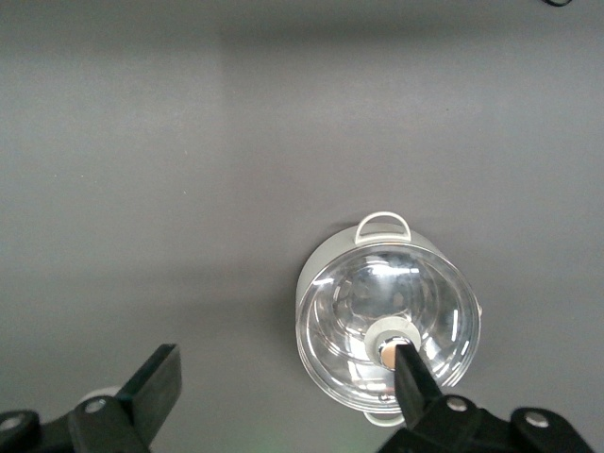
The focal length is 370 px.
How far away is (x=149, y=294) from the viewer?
0.60m

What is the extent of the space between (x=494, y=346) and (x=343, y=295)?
0.928ft

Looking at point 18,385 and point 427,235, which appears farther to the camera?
point 18,385

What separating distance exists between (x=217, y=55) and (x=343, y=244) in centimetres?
33.4

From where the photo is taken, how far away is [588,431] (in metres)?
0.65

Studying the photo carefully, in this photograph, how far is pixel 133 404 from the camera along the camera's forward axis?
0.12 meters

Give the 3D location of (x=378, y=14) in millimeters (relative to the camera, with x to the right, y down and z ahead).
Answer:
(107, -309, 524)

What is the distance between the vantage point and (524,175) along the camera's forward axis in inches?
22.15

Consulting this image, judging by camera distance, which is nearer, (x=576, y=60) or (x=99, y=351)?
(x=576, y=60)

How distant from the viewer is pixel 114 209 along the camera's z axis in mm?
577

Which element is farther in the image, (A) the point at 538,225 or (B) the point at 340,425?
(B) the point at 340,425

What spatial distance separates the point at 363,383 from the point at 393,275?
16.4 cm

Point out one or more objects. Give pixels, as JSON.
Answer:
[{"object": "knob", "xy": [389, 354]}]

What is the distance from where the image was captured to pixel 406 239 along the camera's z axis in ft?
1.51

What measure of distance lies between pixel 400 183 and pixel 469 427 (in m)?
0.50

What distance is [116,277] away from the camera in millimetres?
597

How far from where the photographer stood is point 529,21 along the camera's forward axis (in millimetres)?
524

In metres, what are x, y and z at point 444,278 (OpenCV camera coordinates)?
(0.185, 0.067, 0.479)
